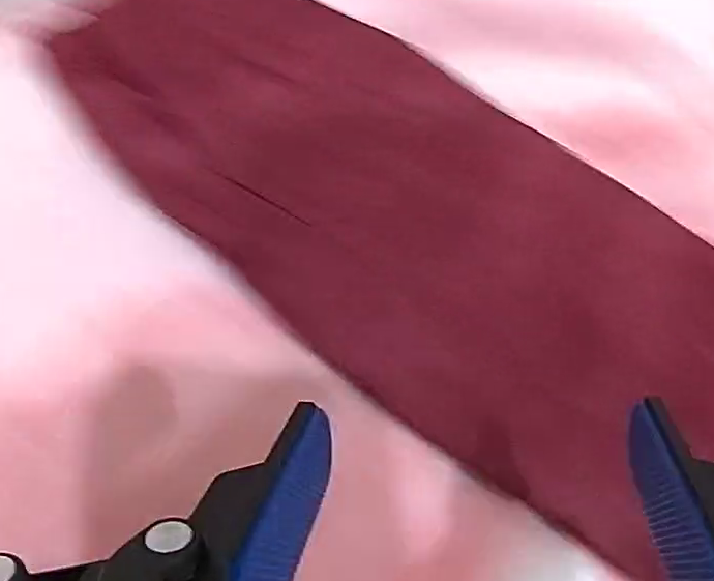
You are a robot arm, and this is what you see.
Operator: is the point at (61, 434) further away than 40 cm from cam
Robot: no
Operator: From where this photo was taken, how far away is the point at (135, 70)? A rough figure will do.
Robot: about 24 cm
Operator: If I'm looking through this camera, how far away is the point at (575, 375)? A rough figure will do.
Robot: about 21 cm
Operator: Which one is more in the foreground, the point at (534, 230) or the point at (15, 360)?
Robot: the point at (15, 360)
